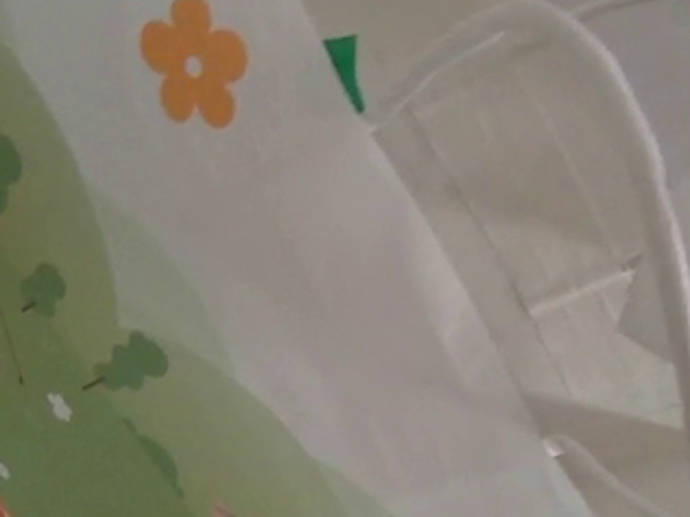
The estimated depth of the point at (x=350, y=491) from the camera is 19.6 cm.
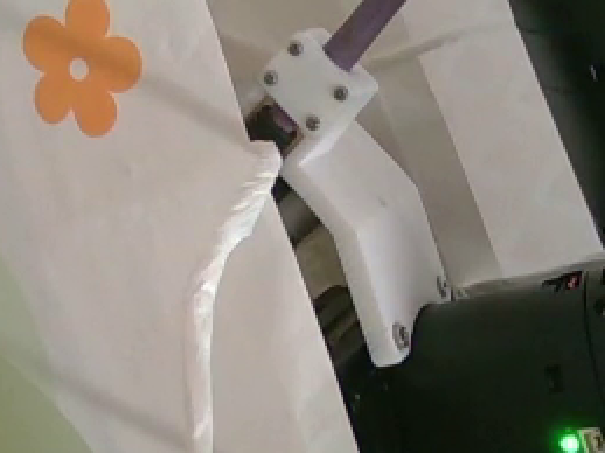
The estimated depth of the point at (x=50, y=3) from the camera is 16.5 cm.
